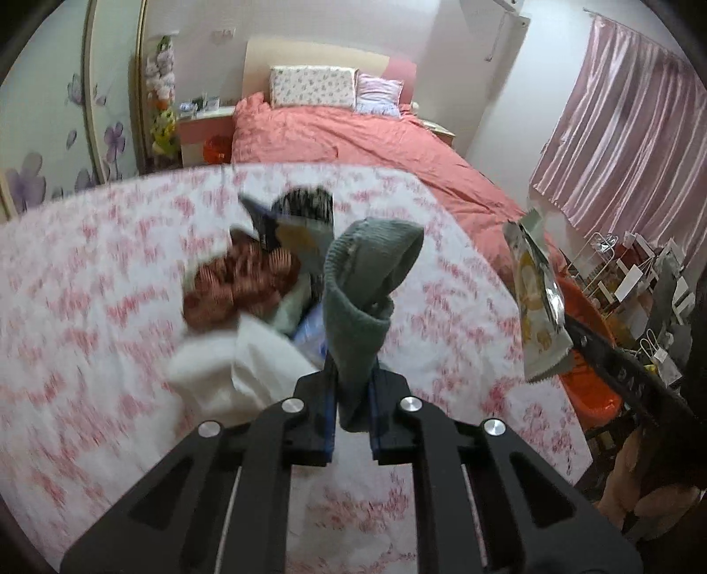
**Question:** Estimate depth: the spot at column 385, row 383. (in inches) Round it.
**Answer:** 4 inches.

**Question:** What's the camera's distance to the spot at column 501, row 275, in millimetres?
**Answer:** 861 millimetres.

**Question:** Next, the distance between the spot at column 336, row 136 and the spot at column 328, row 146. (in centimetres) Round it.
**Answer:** 21 centimetres.

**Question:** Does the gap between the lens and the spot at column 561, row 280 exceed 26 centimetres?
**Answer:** Yes.

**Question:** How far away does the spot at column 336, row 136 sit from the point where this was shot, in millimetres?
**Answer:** 1330 millimetres.

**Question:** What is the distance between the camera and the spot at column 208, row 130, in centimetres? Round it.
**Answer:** 148 centimetres.

